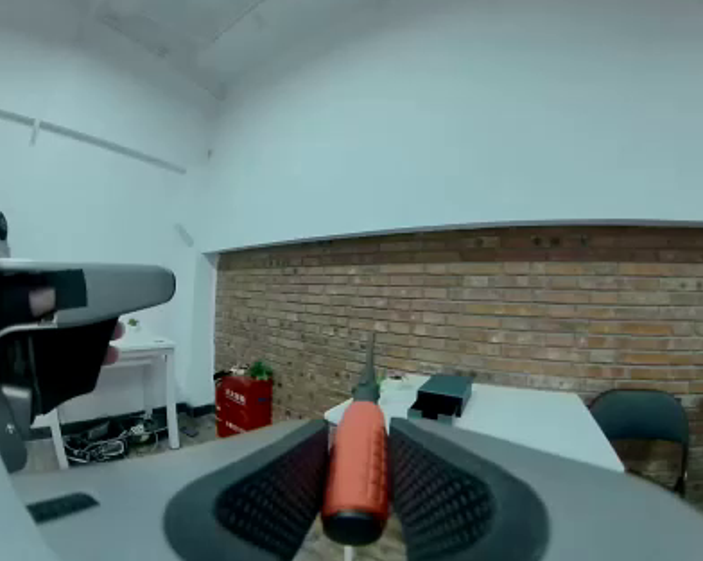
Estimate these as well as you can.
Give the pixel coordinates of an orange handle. (355,475)
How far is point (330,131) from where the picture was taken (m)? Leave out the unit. 1.44
